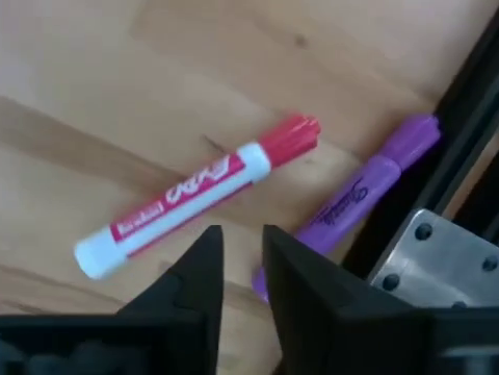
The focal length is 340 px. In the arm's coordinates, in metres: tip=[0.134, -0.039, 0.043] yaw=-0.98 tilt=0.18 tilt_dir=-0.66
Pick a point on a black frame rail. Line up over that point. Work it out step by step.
Black frame rail: at (488, 115)
Spot straight below the gripper: (226, 202)
Error right in the picture ≈ 0.120 m
Error up in the picture ≈ 0.035 m
Picture right, in the arm's axes = (cos(yaw), sin(yaw)) = (cos(-0.98), sin(-0.98)) = (0.557, -0.830)
Picture up, in the arm's axes = (-sin(yaw), cos(yaw)) = (0.830, 0.557)
Move = error right · picture right + error up · picture up = 0.120 · (0.557, -0.830) + 0.035 · (0.830, 0.557) = (0.096, -0.080) m
New position = tip + move = (0.134, -0.039) + (0.096, -0.080) = (0.230, -0.119) m
Length of the move = √(0.096² + (-0.080)²) = 0.125 m
Lined up before the move (within 0.02 m)? 0.125 ≥ 0.02, so no
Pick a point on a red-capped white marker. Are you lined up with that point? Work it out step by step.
Red-capped white marker: at (197, 198)
Spot straight below the gripper: (226, 202)
Error right in the picture ≈ -0.013 m
Error up in the picture ≈ 0.003 m
Picture right, in the arm's axes = (cos(yaw), sin(yaw)) = (cos(-0.98), sin(-0.98)) = (0.557, -0.830)
Picture up, in the arm's axes = (-sin(yaw), cos(yaw)) = (0.830, 0.557)
Move = error right · picture right + error up · picture up = -0.013 · (0.557, -0.830) + 0.003 · (0.830, 0.557) = (-0.005, 0.012) m
New position = tip + move = (0.134, -0.039) + (-0.005, 0.012) = (0.129, -0.027) m
Length of the move = √((-0.005)² + 0.012²) = 0.013 m
Lined up (within 0.02 m)? 0.013 < 0.02, so yes
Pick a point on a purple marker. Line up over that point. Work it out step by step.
Purple marker: at (369, 193)
Spot straight below the gripper: (226, 202)
Error right in the picture ≈ 0.067 m
Error up in the picture ≈ 0.001 m
Picture right, in the arm's axes = (cos(yaw), sin(yaw)) = (cos(-0.98), sin(-0.98)) = (0.557, -0.830)
Picture up, in the arm's axes = (-sin(yaw), cos(yaw)) = (0.830, 0.557)
Move = error right · picture right + error up · picture up = 0.067 · (0.557, -0.830) + 0.001 · (0.830, 0.557) = (0.038, -0.055) m
New position = tip + move = (0.134, -0.039) + (0.038, -0.055) = (0.172, -0.094) m
Length of the move = √(0.038² + (-0.055)²) = 0.067 m
Lined up before the move (within 0.02 m)? 0.067 ≥ 0.02, so no
